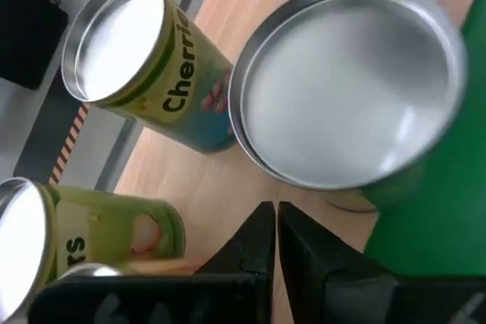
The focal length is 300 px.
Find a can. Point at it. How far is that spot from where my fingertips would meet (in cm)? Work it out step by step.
Where the fingertips would meet: pixel (276, 214), depth ≈ 11.0 cm
Can: pixel (146, 68), depth ≈ 12.2 cm
Ahead = object depth - fingertip depth = 12.2 - 11.0 = 1.2 cm
Right of the fingertips ≈ -5.3 cm
Down from the fingertips ≈ -5.8 cm
Straight-line distance = √(ahead² + right² + down²) = √(1.2² + (-5.3)² + (-5.8)²) = 7.9 cm
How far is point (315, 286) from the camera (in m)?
0.062
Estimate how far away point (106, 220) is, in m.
0.153
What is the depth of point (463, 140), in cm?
18.5
